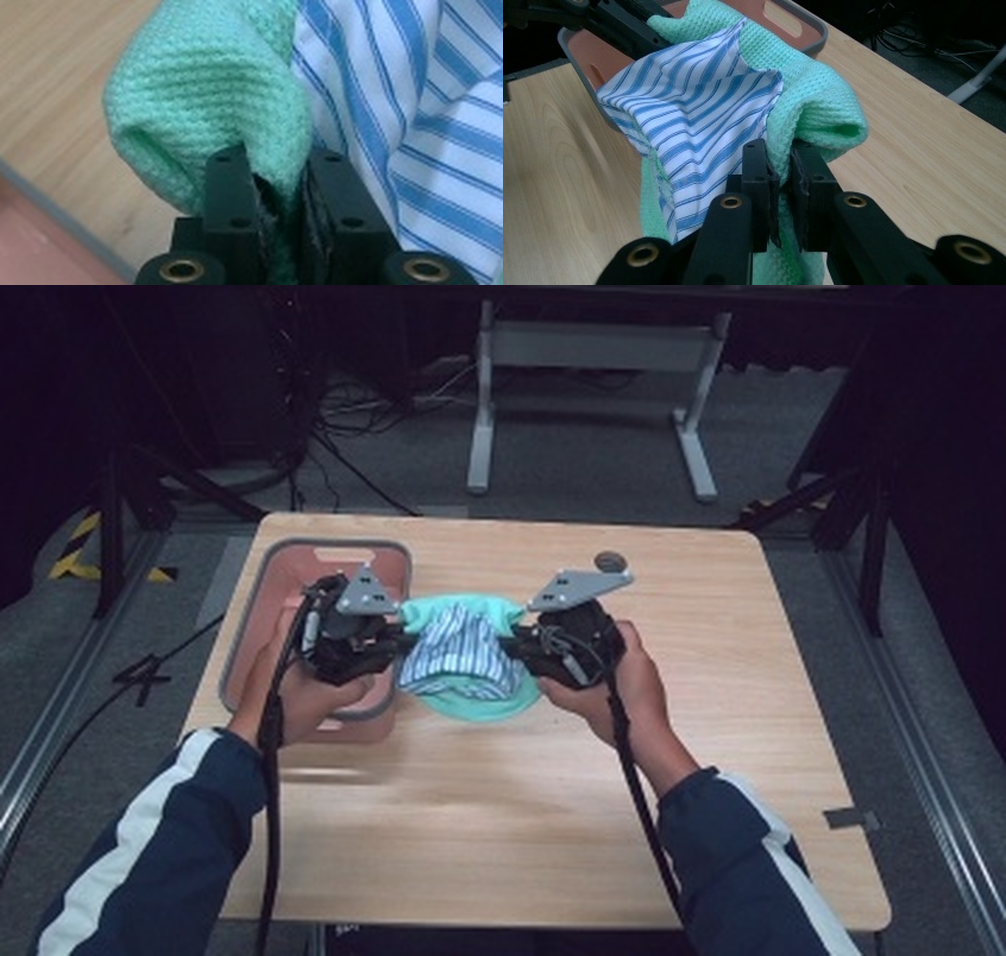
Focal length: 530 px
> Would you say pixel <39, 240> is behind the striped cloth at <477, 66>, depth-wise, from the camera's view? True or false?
true
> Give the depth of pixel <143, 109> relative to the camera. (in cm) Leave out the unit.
10.5
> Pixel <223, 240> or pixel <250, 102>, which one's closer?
pixel <223, 240>
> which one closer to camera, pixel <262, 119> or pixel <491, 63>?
pixel <262, 119>
